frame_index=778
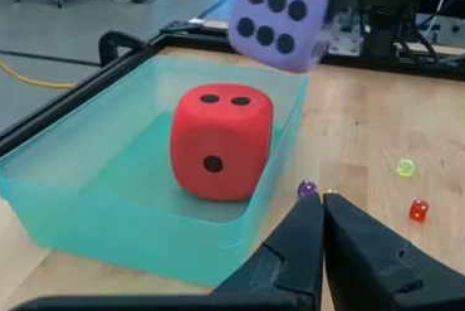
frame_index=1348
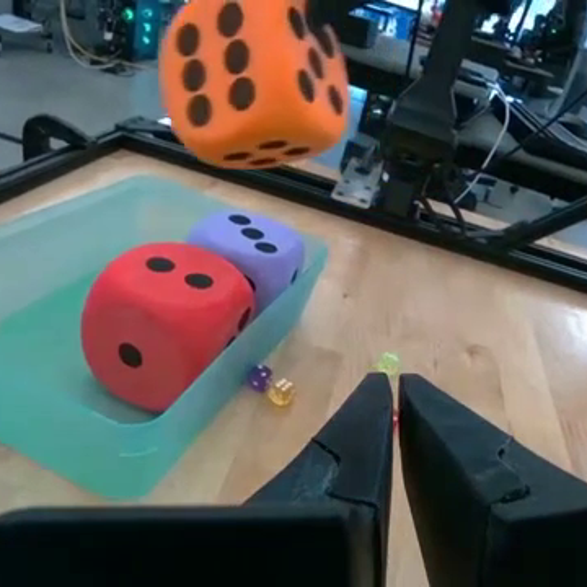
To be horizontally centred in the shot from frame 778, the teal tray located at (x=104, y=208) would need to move right.
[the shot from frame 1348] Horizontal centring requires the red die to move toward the right.
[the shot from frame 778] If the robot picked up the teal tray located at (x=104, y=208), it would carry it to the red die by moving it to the right in the frame.
